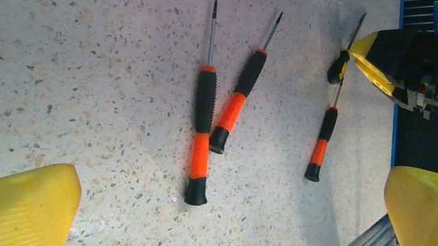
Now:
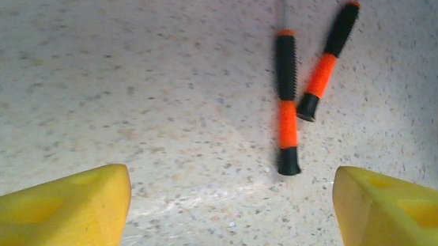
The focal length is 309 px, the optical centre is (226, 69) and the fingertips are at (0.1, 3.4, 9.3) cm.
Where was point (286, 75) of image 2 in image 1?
[205, 108]
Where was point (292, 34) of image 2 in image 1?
[215, 71]
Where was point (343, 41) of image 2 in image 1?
[252, 83]
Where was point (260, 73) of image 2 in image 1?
[181, 103]
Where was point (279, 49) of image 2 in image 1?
[201, 83]
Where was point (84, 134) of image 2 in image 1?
out of view
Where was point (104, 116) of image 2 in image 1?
[11, 138]
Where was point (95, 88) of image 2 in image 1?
[6, 102]
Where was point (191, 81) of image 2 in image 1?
[117, 105]
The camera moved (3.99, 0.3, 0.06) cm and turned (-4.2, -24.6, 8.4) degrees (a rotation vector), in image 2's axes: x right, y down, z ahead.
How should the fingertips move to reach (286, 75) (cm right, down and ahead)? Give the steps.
In image 1: (205, 108)
Lens distortion: small
Without the rotation = (205, 108) rotated by (4.2, 24.6, -8.4) degrees = (347, 79)
Disparity in x = 347 - 286 = 61 px
Pixels from centre = 347 - 226 = 121 px
Depth = (focal length * move right - pixels from centre * move ahead) / disparity = (309 * 3.99 - 121 * 0.06) / 61 = (1232.91 - 7.26) / 61 = 1225.65 / 61 = 20.1 cm
Right of the camera = (x - centre x) * depth / focal length = (286 - 226) * 20.1 / 309 = 3.9 cm
Down from the camera = (y - centre y) * depth / focal length = (75 - 69) * 20.1 / 309 = 0.4 cm
From the fingertips = (right, down, depth) - fingertips = (3.9, 0.4, 20.1) - (0.1, 3.4, 9.3) = (3.8, -3.0, 10.8) cm
Is that point where the fingertips would close? no
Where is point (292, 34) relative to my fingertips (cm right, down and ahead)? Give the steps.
In image 1: (215, 71)
Lens distortion: small
Without the rotation = (215, 71) rotated by (4.2, 24.6, -8.4) degrees = (353, 39)
Disparity in x = 353 - 292 = 61 px
Pixels from centre = 353 - 226 = 127 px
Depth = (focal length * move right - pixels from centre * move ahead) / disparity = (309 * 3.99 - 127 * 0.06) / 61 = (1232.91 - 7.62) / 61 = 1225.29 / 61 = 20.1 cm
Right of the camera = (x - centre x) * depth / focal length = (292 - 226) * 20.1 / 309 = 4.3 cm
Down from the camera = (y - centre y) * depth / focal length = (34 - 69) * 20.1 / 309 = -2.3 cm
From the fingertips = (right, down, depth) - fingertips = (4.3, -2.3, 20.1) - (0.1, 3.4, 9.3) = (4.2, -5.7, 10.8) cm
Is that point where the fingertips would close? no
